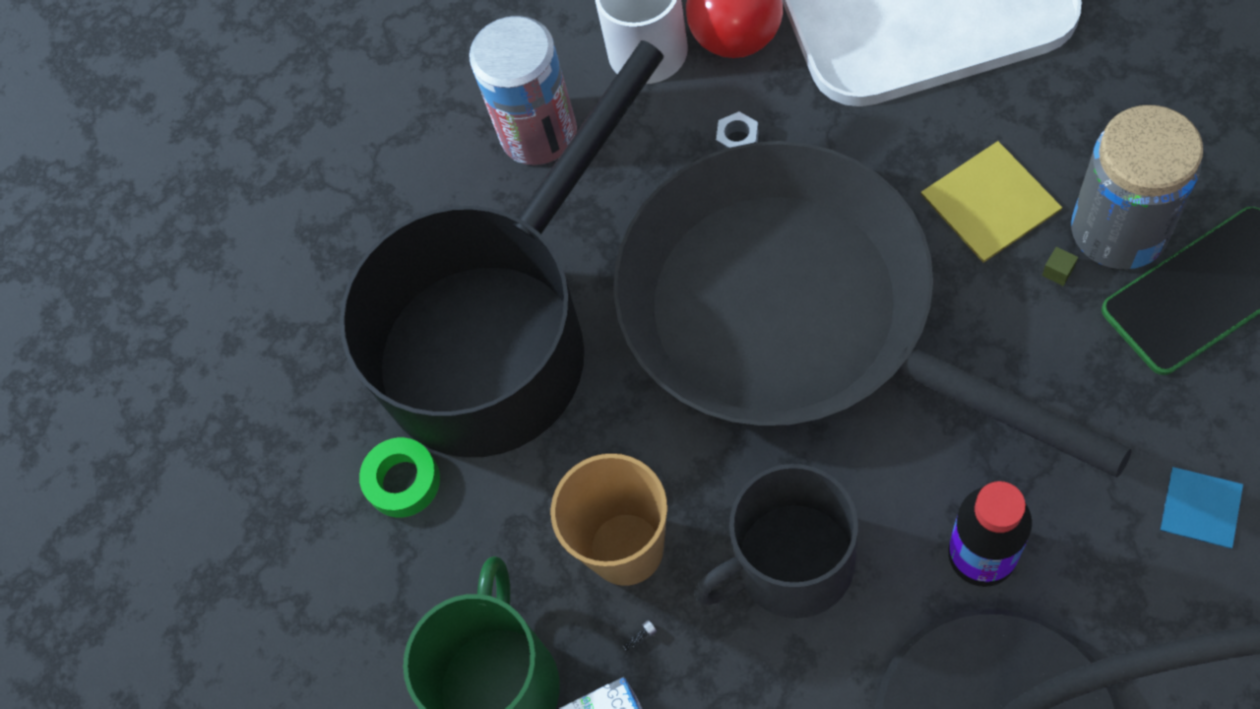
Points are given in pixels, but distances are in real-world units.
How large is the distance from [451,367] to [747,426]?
23.8cm

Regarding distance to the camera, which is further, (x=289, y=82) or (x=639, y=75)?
(x=289, y=82)

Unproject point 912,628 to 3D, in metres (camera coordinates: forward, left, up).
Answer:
(1.003, -0.198, -0.193)

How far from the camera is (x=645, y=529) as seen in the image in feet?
3.45

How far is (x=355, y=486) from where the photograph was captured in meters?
1.10

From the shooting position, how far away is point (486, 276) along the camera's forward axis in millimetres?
1155

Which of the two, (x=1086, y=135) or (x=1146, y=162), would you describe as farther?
(x=1086, y=135)

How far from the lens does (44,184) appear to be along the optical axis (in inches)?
49.22

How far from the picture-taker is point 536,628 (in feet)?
3.40

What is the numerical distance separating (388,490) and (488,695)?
18.0cm

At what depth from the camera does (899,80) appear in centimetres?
118.3

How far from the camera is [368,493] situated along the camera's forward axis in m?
1.07

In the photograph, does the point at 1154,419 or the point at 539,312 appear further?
the point at 539,312

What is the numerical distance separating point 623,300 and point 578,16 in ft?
1.00

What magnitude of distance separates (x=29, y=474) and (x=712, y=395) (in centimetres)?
54.7

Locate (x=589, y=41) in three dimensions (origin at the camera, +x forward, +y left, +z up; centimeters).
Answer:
(124.1, 3.5, 27.2)

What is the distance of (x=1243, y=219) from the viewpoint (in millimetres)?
1089
